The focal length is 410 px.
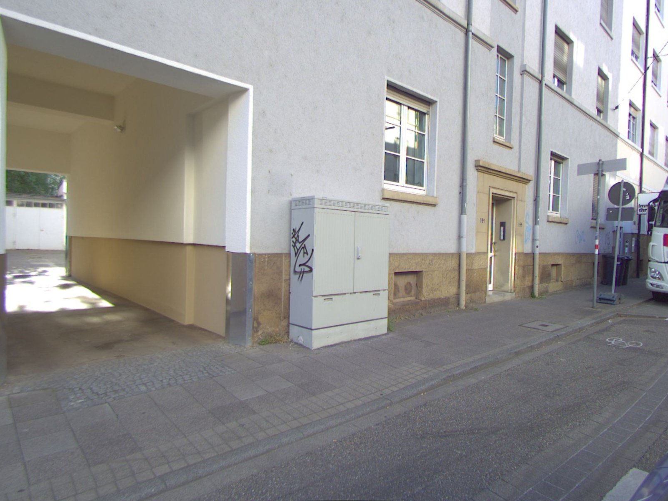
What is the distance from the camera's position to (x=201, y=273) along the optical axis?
6.32 metres

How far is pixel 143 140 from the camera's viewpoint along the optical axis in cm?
765

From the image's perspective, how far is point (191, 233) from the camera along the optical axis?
634 centimetres

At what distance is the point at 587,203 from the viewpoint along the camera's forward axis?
43.1ft

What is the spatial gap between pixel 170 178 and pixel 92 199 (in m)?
5.27

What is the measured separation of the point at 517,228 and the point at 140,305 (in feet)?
27.5

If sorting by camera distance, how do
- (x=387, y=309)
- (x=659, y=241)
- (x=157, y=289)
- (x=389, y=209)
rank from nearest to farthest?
(x=389, y=209) < (x=387, y=309) < (x=157, y=289) < (x=659, y=241)

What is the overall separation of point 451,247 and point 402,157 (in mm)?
2027

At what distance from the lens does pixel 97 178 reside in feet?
33.6

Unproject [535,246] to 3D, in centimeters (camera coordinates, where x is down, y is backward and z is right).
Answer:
(-9, -1061, 524)

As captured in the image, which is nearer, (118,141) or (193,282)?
(193,282)

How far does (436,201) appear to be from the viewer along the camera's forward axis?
24.8ft

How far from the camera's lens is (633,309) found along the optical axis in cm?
890

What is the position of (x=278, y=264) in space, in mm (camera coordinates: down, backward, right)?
(181, -5400, -717)

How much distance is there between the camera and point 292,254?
5.49m

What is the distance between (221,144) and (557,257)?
9908 millimetres

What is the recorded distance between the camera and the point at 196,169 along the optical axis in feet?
20.5

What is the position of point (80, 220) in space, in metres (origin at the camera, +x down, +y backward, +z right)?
(-0.79, -11.64, -6.94)

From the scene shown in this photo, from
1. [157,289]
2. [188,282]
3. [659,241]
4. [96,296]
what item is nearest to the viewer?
[188,282]

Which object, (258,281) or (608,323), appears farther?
(608,323)

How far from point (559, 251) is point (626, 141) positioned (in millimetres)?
7765

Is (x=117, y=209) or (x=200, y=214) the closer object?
(x=200, y=214)

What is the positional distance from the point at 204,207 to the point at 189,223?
0.44 metres
